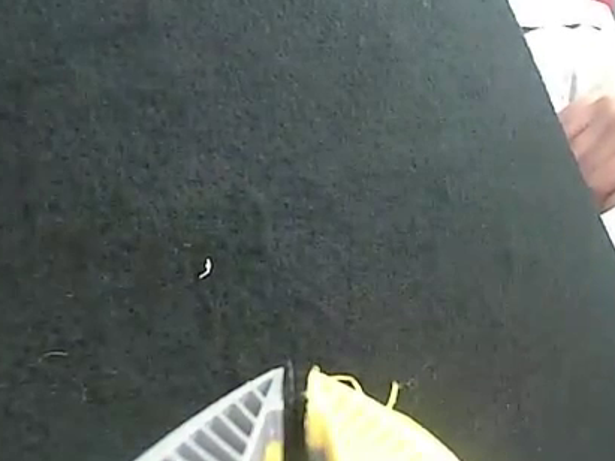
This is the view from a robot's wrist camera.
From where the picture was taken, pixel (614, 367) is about 0.34 meters away.
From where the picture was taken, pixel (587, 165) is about 0.48 meters away.
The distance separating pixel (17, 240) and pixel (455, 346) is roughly 0.17 meters.
